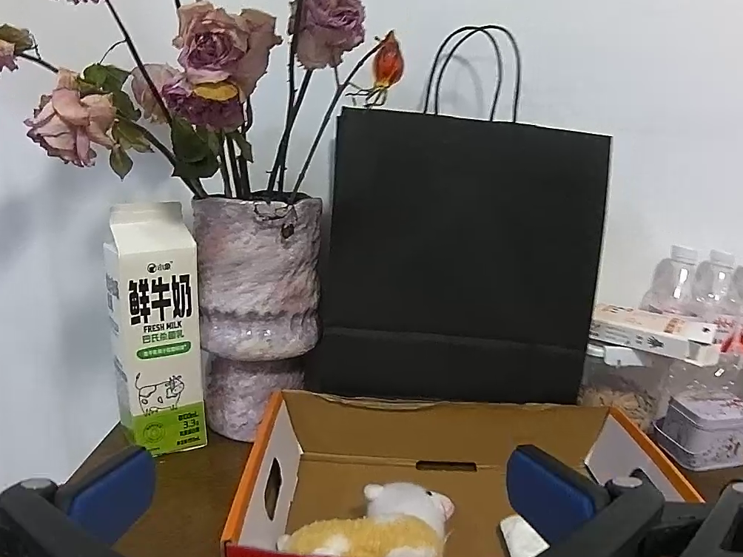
the cardboard box at column 454, row 473 or the plush sheep at column 380, row 528 in front - The plush sheep
the milk carton at column 154, row 332 width across - 7.8 centimetres
distance from the cardboard box at column 454, row 473 to the milk carton at column 154, row 332 - 30.2 centimetres
the milk carton at column 154, row 332 distance to camera - 46.7 centimetres
